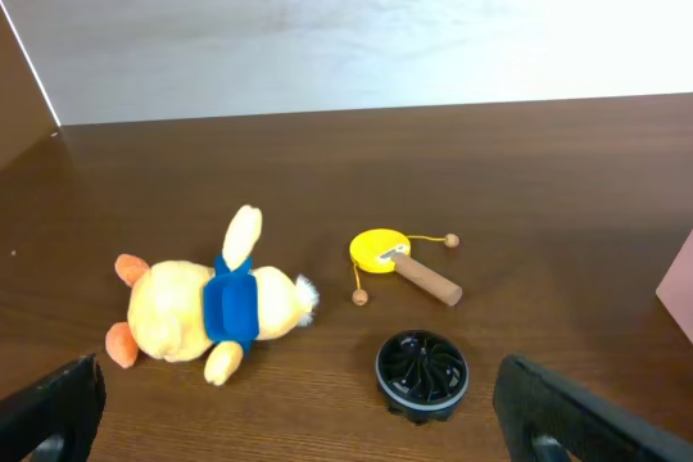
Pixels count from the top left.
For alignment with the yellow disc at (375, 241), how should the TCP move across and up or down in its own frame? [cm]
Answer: The gripper should go 6.2 cm to the right and 8.9 cm down.
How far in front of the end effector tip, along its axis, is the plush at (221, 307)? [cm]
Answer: Around 14.3 cm to go.
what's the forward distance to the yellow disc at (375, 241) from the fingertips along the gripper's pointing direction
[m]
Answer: Approx. 0.241 m.
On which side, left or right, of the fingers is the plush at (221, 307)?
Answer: From what I can see, left.
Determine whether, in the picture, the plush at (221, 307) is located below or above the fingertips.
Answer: In the picture, the plush at (221, 307) is above the fingertips.
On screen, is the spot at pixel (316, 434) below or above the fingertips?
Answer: In the picture, the spot at pixel (316, 434) is below the fingertips.
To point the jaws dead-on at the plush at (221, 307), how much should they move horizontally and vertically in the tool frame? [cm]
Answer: Aligning the claw with the plush at (221, 307) in gripper coordinates takes 5.0 cm to the left and 8.5 cm down.
